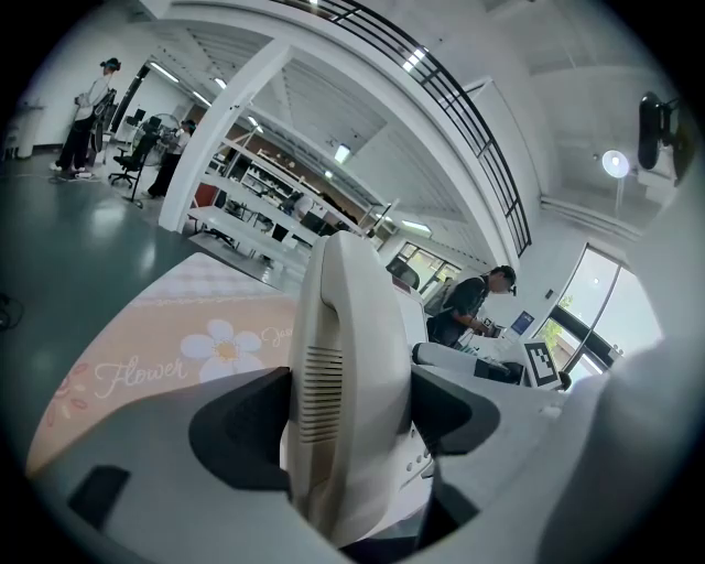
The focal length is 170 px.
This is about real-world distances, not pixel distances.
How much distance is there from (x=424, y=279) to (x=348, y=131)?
4.32m

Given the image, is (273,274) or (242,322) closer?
(242,322)

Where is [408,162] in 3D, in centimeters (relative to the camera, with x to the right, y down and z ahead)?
(91.8, -190.8, 223.6)

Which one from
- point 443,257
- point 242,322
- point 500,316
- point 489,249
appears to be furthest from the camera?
point 443,257

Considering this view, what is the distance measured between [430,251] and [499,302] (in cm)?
254.8

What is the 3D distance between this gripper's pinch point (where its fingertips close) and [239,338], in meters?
0.35

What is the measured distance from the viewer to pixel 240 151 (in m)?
1.18

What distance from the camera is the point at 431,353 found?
0.457ft

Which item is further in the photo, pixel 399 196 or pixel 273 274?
pixel 399 196

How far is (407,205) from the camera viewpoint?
385.9 cm

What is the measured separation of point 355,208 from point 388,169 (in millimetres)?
3149

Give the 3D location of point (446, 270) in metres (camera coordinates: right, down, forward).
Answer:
(2.711, -0.331, 4.299)

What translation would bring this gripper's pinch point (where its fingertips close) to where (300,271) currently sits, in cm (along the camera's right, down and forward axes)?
(-62.4, -18.4, 188.3)

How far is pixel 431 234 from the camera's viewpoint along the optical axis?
3.63m

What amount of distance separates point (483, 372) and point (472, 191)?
2499 millimetres

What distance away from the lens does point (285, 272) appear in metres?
2.68

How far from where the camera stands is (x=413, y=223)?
12.302ft

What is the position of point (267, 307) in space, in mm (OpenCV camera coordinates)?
(-258, 80, 483)

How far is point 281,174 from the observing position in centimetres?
138.4

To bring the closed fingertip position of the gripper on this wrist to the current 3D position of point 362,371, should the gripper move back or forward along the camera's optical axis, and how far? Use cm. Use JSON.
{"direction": "back", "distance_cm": 3.6}

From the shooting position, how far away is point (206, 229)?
2.11 m

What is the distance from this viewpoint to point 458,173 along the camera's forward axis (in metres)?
1.58

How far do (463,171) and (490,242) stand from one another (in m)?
1.25

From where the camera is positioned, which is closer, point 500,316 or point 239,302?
point 239,302

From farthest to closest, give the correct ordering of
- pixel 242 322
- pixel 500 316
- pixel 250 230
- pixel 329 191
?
1. pixel 329 191
2. pixel 500 316
3. pixel 250 230
4. pixel 242 322

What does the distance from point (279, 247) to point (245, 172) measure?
4885 millimetres

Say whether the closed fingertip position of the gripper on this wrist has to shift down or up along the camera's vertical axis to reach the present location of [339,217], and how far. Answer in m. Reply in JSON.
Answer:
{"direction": "up", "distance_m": 0.737}
